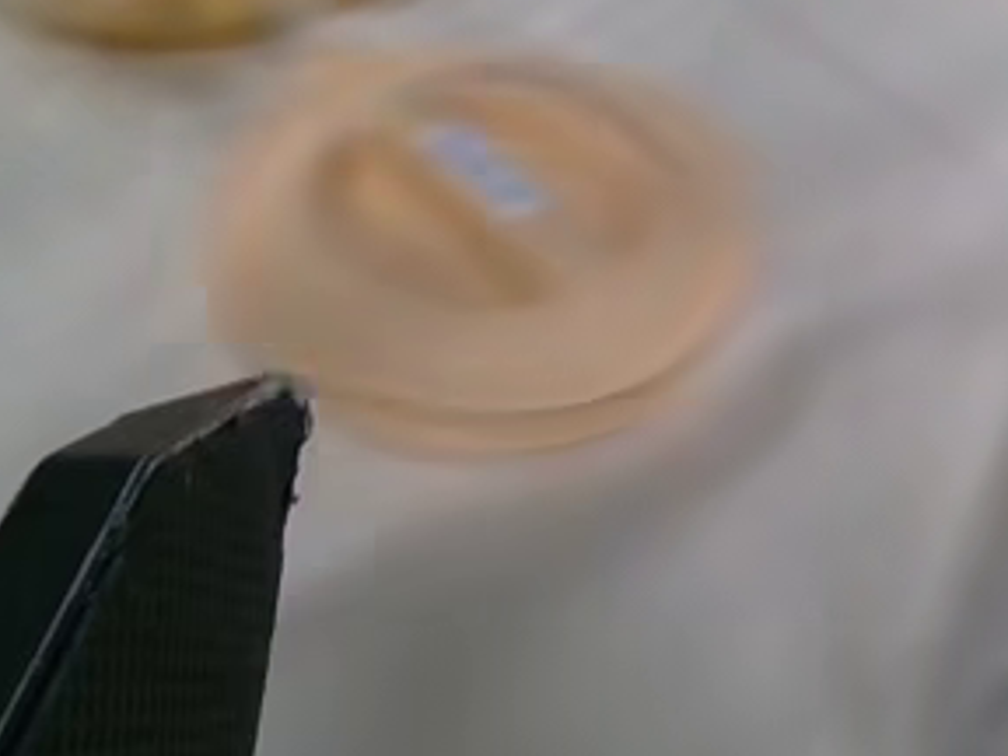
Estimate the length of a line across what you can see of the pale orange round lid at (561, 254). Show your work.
Real size ~ 12.7 cm
Opposite edges: (216, 234), (750, 266)
Size in the image = sqrt((750 - 216)**2 + (266 - 234)**2) = 535 px
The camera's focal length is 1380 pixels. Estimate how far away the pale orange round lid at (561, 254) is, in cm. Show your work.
Distance = focal length * real size / size in the image = 1380 * 12.7 / 535 = 32.8 cm
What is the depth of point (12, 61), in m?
0.375
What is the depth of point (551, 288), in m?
0.319
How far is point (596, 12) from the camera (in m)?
0.435
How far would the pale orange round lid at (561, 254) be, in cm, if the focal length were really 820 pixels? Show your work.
Distance = focal length * real size / size in the image = 820 * 12.7 / 535 = 19.5 cm
